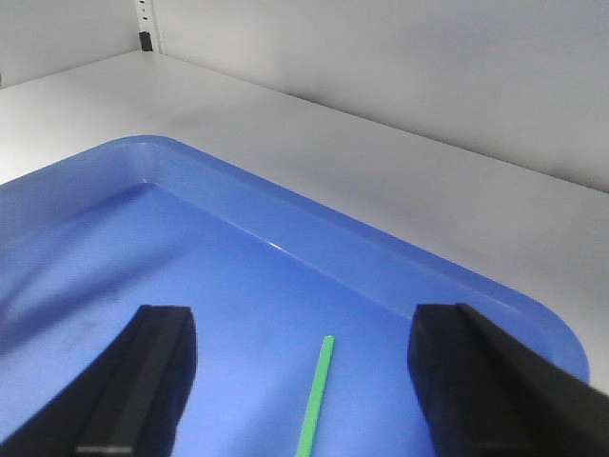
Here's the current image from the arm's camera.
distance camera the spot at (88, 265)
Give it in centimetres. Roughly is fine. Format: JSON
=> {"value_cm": 28}
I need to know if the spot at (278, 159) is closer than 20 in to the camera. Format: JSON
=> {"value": true}
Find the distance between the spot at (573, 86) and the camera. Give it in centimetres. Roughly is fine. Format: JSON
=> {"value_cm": 34}
